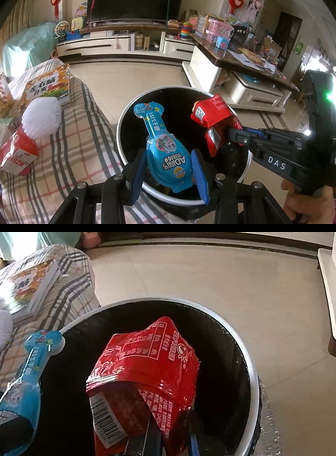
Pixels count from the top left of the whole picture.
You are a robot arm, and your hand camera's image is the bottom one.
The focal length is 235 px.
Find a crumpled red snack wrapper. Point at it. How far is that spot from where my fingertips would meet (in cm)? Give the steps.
Where the fingertips would meet: pixel (170, 420), depth ≈ 12.9 cm
Crumpled red snack wrapper: pixel (149, 373), depth ≈ 10.5 cm
Ahead = object depth − fingertip depth = 10.5 − 12.9 = -2.4 cm
Right of the fingertips ≈ -1.0 cm
Down from the fingertips ≈ -2.9 cm
Total distance = √(ahead² + right² + down²) = √((-2.4)² + (-1.0)² + (-2.9)²) = 3.9 cm
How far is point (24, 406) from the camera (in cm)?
12.3
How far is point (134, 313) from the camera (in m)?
0.209
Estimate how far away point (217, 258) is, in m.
1.279
